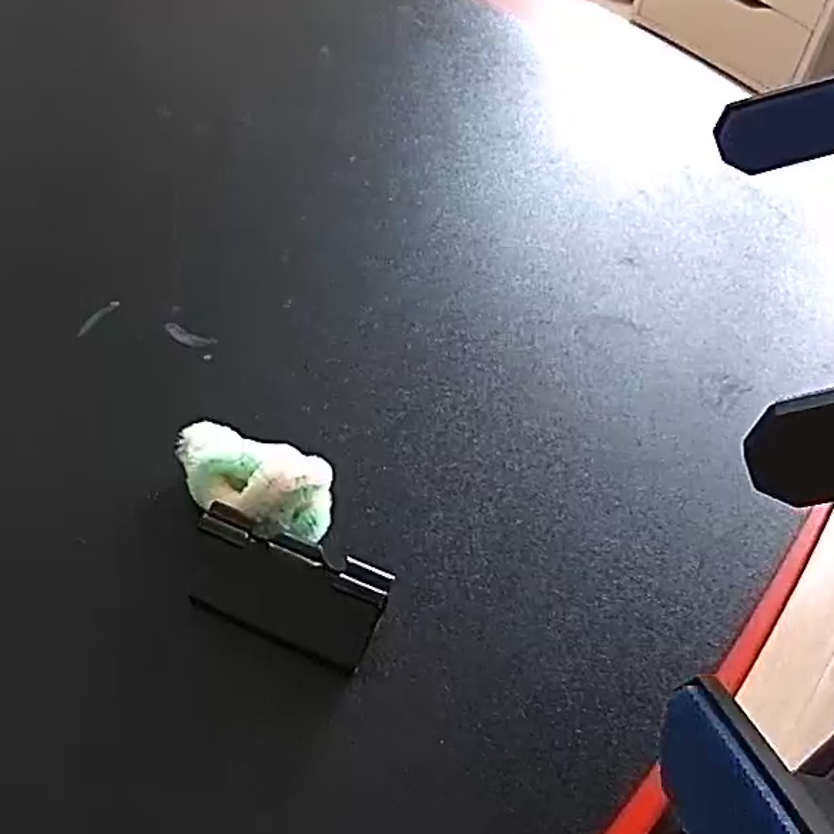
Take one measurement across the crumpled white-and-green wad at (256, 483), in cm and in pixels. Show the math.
Real size ≈ 3.5 cm
Endpoints: (179, 461), (332, 506)
Size in pixels = √((332 - 179)² + (506 - 461)²) = 159 px
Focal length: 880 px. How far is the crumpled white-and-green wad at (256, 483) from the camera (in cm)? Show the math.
Distance from the camera = focal length · real size / size in pixels = 880 · 3.5 / 159 = 19.4 cm
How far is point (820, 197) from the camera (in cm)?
31.3
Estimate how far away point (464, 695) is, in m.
0.181
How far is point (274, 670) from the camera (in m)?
0.181
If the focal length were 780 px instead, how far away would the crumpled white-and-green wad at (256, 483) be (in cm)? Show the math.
Distance from the camera = focal length · real size / size in pixels = 780 · 3.5 / 159 = 17.2 cm
